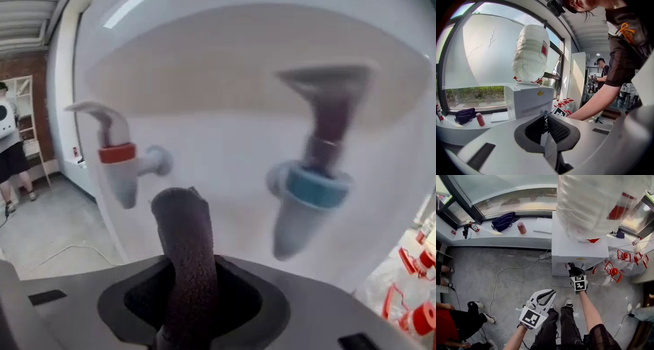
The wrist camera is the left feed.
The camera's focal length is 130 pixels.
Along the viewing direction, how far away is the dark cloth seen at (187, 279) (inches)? about 2.5 in
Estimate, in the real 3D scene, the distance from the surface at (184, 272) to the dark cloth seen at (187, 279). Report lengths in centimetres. about 0.5 cm
